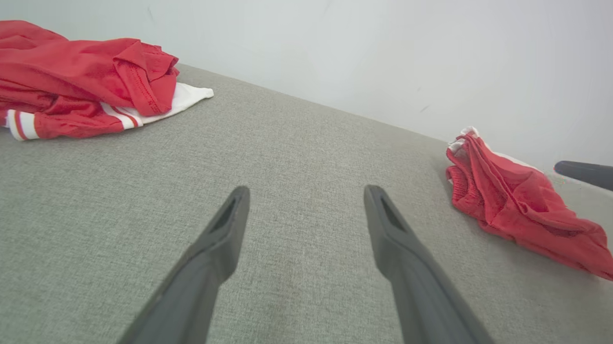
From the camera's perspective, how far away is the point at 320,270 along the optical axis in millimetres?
201

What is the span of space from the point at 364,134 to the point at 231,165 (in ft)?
0.673

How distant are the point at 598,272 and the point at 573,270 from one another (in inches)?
0.80

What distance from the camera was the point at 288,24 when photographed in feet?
1.790

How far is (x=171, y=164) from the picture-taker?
0.243 metres

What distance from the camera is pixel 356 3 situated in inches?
20.62

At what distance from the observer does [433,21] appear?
53.4 cm

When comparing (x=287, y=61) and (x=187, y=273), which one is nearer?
(x=187, y=273)

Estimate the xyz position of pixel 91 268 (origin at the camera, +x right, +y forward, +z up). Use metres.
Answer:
(-0.133, 0.164, -0.060)

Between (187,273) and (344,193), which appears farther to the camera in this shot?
(344,193)

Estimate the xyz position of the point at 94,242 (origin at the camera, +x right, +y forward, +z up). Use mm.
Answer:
(-139, 176, -46)

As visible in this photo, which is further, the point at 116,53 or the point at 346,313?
the point at 116,53

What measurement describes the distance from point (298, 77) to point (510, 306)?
521mm

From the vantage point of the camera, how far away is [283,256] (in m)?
0.202

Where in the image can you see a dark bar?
(561, 167)

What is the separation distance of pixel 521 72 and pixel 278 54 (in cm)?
49.5

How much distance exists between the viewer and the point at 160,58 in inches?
12.66

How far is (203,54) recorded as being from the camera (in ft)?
1.901
